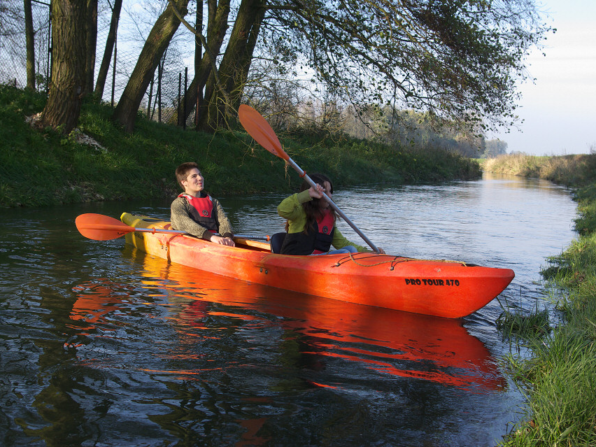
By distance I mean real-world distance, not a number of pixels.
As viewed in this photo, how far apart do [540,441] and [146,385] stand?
1.71 metres

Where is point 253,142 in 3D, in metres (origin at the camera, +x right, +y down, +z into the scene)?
(-1.15, -2.10, 14.22)

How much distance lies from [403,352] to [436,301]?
86cm

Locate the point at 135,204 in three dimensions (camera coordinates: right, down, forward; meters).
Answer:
(-2.95, -0.34, 9.99)

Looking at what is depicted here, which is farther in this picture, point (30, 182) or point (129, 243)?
point (30, 182)

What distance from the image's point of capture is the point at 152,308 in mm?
3992

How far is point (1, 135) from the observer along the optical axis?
29.9 ft

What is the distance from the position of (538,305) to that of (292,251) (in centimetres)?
205

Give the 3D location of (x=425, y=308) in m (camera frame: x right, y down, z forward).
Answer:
(0.96, 0.64, 4.11)

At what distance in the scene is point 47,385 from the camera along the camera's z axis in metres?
2.55

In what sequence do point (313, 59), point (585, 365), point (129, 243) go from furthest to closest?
1. point (313, 59)
2. point (129, 243)
3. point (585, 365)

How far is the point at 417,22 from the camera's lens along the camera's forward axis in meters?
8.46

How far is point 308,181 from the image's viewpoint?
14.7 ft

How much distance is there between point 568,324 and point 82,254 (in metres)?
4.66

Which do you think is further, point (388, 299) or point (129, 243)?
point (129, 243)

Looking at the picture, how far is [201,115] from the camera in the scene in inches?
580

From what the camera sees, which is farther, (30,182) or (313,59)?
(313,59)

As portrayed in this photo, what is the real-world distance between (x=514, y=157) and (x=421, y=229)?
29.0 metres

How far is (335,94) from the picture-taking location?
10.0 m

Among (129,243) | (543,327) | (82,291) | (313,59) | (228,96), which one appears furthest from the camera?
(313,59)

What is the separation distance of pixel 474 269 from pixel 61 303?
297 centimetres

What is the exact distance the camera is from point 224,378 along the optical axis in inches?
108

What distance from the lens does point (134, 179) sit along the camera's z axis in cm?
1107
